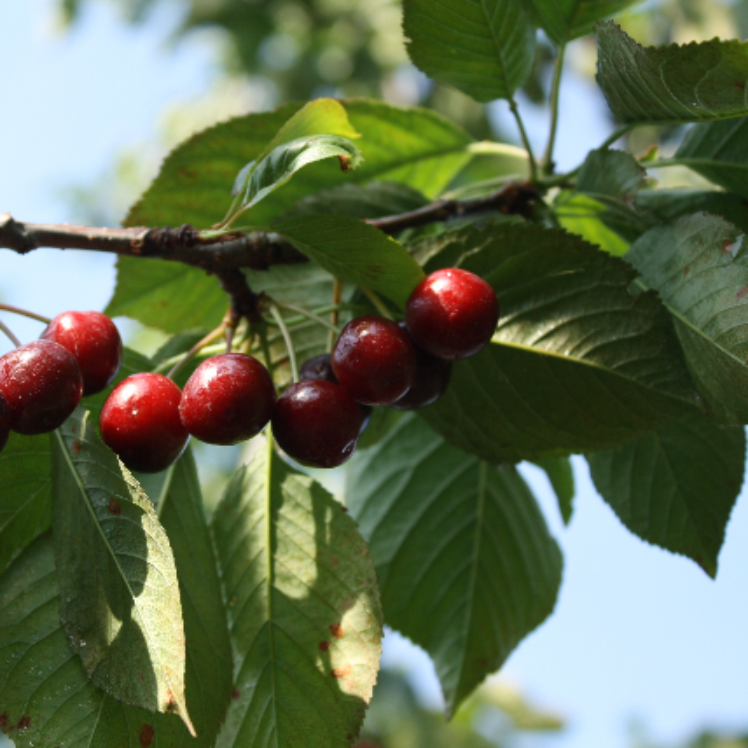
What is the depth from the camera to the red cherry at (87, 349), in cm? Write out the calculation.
Opposite edges: (59, 314), (109, 382)
True size across the view ~ 2.2 cm
Size in pixels = sqrt((109 - 59)**2 + (382 - 314)**2) = 84 px
Focal length ~ 2720 px
Depth = focal length * true size / size in pixels = 2720 * 2.2 / 84 = 71.2 cm
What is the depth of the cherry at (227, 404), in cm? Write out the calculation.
Opposite edges: (180, 399), (275, 399)
True size across the view ~ 2.4 cm
Size in pixels = 275 - 180 = 95 px
Depth = focal length * true size / size in pixels = 2720 * 2.4 / 95 = 68.7 cm
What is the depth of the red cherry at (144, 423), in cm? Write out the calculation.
Opposite edges: (144, 372), (144, 473)
True size across the view ~ 2.5 cm
Size in pixels = 473 - 372 = 101 px
Depth = focal length * true size / size in pixels = 2720 * 2.5 / 101 = 67.3 cm
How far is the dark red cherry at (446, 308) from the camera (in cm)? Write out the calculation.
Opposite edges: (405, 314), (499, 314)
True size across the view ~ 2.4 cm
Size in pixels = 499 - 405 = 94 px
Depth = focal length * true size / size in pixels = 2720 * 2.4 / 94 = 69.4 cm
